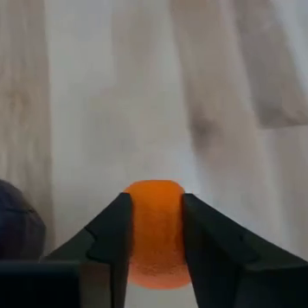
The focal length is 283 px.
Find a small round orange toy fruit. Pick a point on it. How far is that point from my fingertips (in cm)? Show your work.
Where the fingertips would meet: pixel (157, 205), depth: about 10.9 cm
Small round orange toy fruit: pixel (155, 233), depth: about 9.3 cm
Forward = object depth - fingertip depth = 9.3 - 10.9 = -1.6 cm
Right of the fingertips: about -0.2 cm
Down from the fingertips: about 0.7 cm
Distance = sqrt(forward^2 + right^2 + down^2) = sqrt((-1.6)^2 + (-0.2)^2 + 0.7^2) = 1.8 cm
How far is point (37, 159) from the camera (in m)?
0.17
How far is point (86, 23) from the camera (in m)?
0.20
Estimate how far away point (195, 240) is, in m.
0.09
